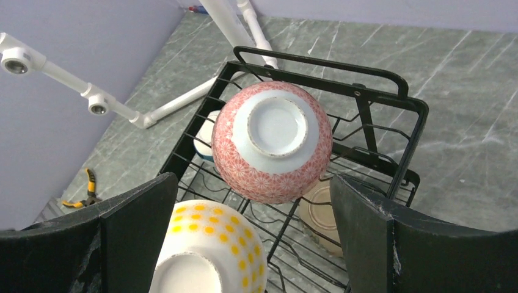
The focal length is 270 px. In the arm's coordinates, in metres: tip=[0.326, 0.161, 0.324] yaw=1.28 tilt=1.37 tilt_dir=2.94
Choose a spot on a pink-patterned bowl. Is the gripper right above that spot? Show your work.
Pink-patterned bowl: pixel (272, 135)
Going straight down, the gripper lands at: (343, 245)
Offset right in the picture ~ -0.003 m
Offset up in the picture ~ 0.048 m
Picture right, in the arm's axes = (cos(yaw), sin(yaw)) = (cos(1.28), sin(1.28)) = (0.287, 0.958)
Picture up, in the arm's axes = (-sin(yaw), cos(yaw)) = (-0.958, 0.287)
Move = offset right * picture right + offset up * picture up = -0.003 * (0.287, 0.958) + 0.048 * (-0.958, 0.287) = (-0.047, 0.011) m
Goal = tip + move = (0.326, 0.161) + (-0.047, 0.011) = (0.279, 0.172) m
Distance to move = sqrt((-0.047)**2 + 0.011**2) = 0.048 m
Lined up (within 0.02 m)? 0.048 >= 0.02, so no
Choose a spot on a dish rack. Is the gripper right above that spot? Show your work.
Dish rack: pixel (305, 270)
Going straight down, the gripper lands at: (343, 245)
Offset right in the picture ~ -0.063 m
Offset up in the picture ~ -0.033 m
Picture right, in the arm's axes = (cos(yaw), sin(yaw)) = (cos(1.28), sin(1.28)) = (0.287, 0.958)
Picture up, in the arm's axes = (-sin(yaw), cos(yaw)) = (-0.958, 0.287)
Move = offset right * picture right + offset up * picture up = -0.063 * (0.287, 0.958) + (-0.033) * (-0.958, 0.287) = (0.014, -0.070) m
Goal = tip + move = (0.326, 0.161) + (0.014, -0.070) = (0.340, 0.091) m
Distance to move = sqrt(0.014**2 + (-0.070)**2) = 0.071 m
Lined up (within 0.02 m)? 0.071 >= 0.02, so no
